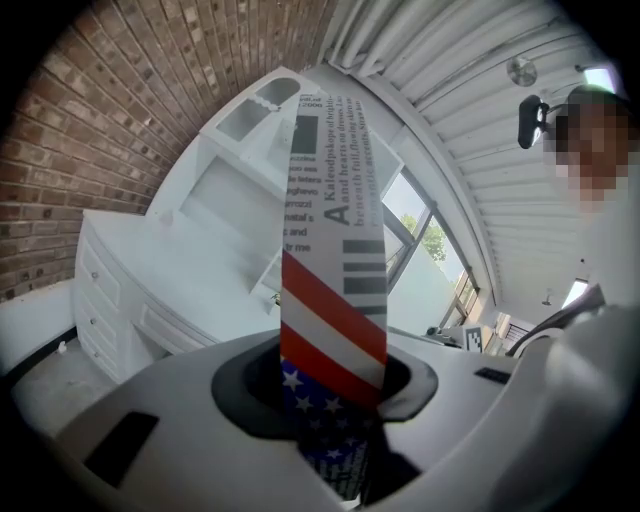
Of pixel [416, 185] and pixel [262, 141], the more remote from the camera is pixel [416, 185].
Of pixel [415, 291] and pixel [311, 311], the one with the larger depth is pixel [415, 291].
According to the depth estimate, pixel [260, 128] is 57.4 centimeters from the camera.
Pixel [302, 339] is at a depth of 6.5 centimeters.
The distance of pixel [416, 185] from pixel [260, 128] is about 187.9 centimeters.
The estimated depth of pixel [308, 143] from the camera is 8.4 centimeters.
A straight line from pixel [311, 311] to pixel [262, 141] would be 88.3 centimeters long.
